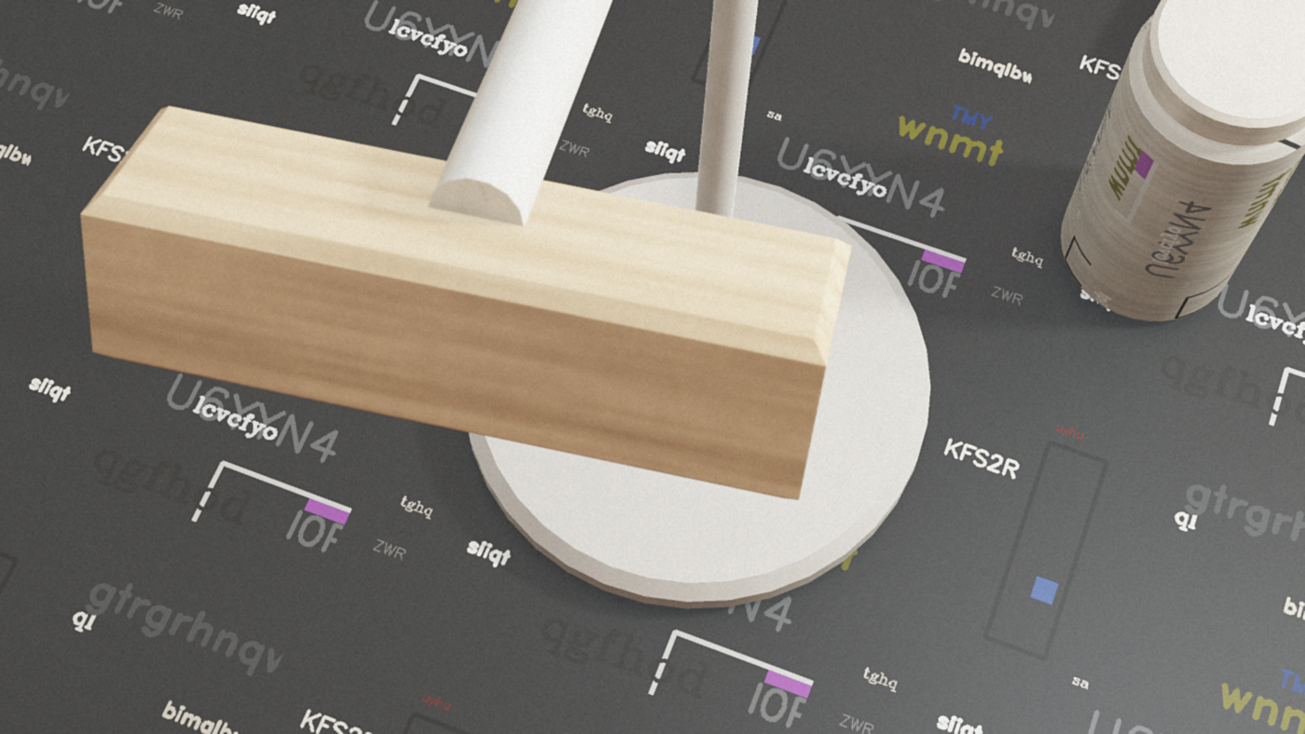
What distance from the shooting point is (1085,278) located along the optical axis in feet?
2.368

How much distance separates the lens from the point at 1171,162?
2.068 feet

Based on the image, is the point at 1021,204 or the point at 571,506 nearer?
the point at 571,506

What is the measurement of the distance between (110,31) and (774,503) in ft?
1.056

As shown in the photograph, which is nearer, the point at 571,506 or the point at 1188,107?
the point at 1188,107

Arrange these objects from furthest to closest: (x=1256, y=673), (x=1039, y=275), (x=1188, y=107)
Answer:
(x=1039, y=275), (x=1256, y=673), (x=1188, y=107)

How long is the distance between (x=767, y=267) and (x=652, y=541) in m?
0.442

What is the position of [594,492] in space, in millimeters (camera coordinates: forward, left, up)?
(685, 20, -43)

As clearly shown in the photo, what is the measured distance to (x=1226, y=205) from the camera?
2.111ft

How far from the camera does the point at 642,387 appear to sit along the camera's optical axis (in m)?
0.238

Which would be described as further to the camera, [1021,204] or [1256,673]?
[1021,204]

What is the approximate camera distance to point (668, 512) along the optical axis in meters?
0.682

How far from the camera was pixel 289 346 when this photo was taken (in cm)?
24.5

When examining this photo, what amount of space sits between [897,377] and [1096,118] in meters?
0.143

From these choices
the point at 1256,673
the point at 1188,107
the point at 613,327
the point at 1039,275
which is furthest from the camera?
the point at 1039,275

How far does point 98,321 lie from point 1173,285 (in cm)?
51.3

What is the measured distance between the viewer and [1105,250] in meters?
0.698

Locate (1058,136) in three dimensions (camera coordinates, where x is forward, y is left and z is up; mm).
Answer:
(761, -154, 87)

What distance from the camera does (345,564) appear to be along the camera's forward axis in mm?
693

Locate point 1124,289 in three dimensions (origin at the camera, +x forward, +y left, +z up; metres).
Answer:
(0.708, -0.166, 0.027)

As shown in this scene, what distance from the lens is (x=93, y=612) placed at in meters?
0.686

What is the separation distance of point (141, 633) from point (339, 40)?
24.3 cm

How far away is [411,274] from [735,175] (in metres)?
0.381
